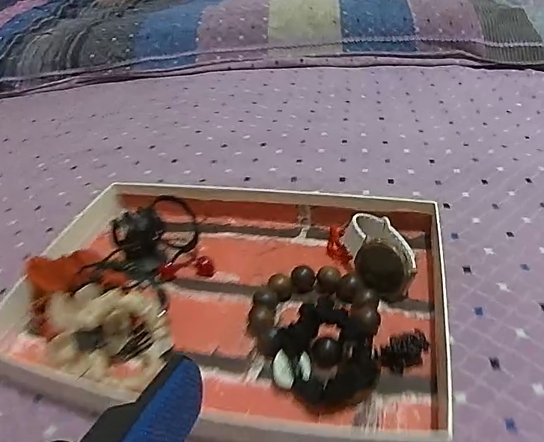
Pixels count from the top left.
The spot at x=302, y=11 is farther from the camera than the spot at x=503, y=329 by 69.3 cm.
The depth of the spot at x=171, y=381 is 10.3 cm.
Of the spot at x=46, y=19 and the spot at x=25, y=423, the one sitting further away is the spot at x=46, y=19.
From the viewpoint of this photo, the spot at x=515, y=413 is 23.5 cm away.
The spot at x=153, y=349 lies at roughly 30.4 cm from the camera.
